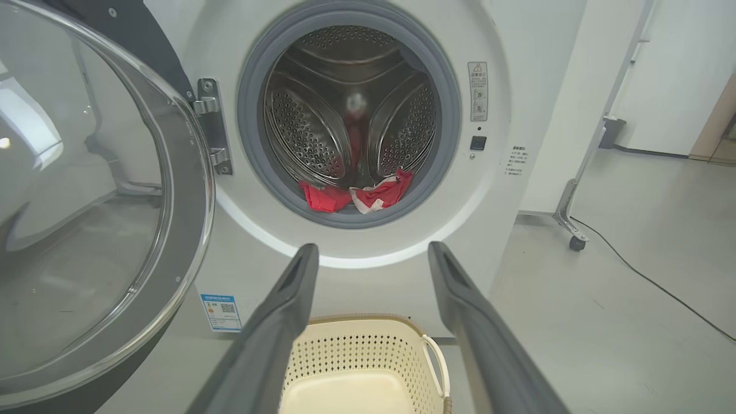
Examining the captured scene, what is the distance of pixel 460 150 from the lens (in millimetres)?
453

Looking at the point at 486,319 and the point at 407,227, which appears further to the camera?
the point at 407,227

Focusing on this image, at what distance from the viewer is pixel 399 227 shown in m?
0.52

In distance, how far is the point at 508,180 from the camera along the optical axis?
0.46m

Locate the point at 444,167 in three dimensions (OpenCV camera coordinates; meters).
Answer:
(0.126, -0.089, 0.466)

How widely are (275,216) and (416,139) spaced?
0.48 meters

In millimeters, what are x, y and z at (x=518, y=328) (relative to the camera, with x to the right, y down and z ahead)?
(442, 315, 818)

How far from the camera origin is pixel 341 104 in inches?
28.95

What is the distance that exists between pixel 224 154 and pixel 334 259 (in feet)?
0.87

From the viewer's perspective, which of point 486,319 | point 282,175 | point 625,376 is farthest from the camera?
point 625,376

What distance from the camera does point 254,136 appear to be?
0.44 m

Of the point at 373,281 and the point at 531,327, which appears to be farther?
the point at 531,327

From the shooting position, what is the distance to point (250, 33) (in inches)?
14.43

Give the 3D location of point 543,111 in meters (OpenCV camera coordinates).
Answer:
(0.259, -0.162, 0.408)

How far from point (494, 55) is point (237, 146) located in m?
0.40

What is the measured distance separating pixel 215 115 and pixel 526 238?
52.98 inches

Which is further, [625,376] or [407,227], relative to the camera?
[625,376]

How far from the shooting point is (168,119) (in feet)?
0.90

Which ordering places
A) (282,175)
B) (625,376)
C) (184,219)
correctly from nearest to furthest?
1. (184,219)
2. (282,175)
3. (625,376)

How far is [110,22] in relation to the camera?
0.24 metres

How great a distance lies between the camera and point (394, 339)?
1.852ft

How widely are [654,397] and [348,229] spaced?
965mm

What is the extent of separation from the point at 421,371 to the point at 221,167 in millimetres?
496
